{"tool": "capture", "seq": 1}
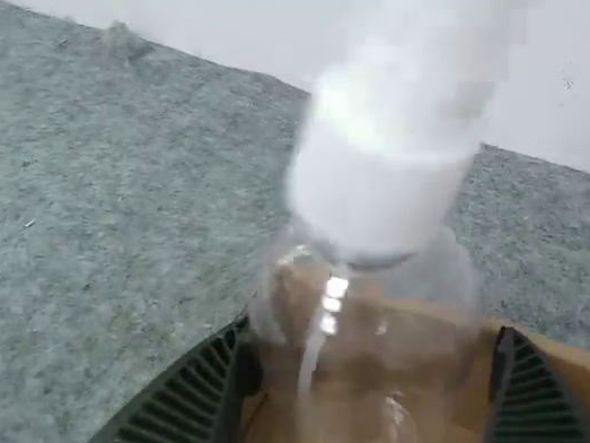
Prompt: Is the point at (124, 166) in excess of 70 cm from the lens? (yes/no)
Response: no

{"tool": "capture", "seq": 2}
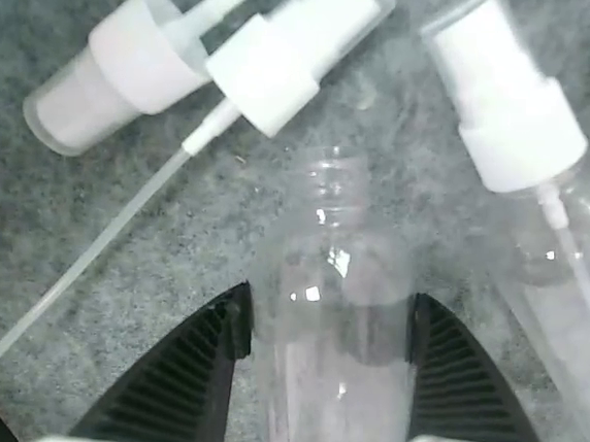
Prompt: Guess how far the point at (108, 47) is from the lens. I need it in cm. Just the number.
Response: 10.3

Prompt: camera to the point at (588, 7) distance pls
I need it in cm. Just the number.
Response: 11.9

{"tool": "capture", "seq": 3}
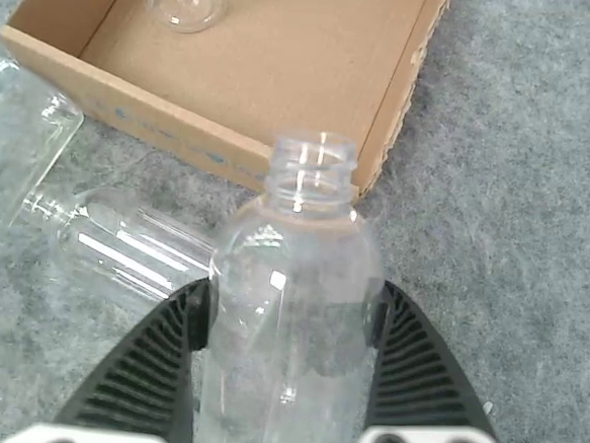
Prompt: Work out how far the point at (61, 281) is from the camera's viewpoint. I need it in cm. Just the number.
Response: 21.8

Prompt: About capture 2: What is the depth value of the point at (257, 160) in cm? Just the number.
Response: 13.4

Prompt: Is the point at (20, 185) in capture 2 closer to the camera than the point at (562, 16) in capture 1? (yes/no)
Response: yes

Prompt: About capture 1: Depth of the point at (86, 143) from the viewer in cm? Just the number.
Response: 33.3

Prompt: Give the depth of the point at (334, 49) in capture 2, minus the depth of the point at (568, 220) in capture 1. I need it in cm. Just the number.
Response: -14.8

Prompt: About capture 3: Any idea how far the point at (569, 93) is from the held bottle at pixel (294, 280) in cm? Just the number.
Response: 25.4

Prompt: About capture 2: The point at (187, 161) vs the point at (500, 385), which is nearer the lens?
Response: point at (500, 385)

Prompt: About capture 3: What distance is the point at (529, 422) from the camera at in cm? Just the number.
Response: 22.4

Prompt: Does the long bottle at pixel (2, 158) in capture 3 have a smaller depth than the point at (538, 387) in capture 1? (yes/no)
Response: no

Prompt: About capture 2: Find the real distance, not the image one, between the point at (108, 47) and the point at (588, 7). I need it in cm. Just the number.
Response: 11.8

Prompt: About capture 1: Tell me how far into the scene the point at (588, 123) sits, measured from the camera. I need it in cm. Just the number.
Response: 27.7

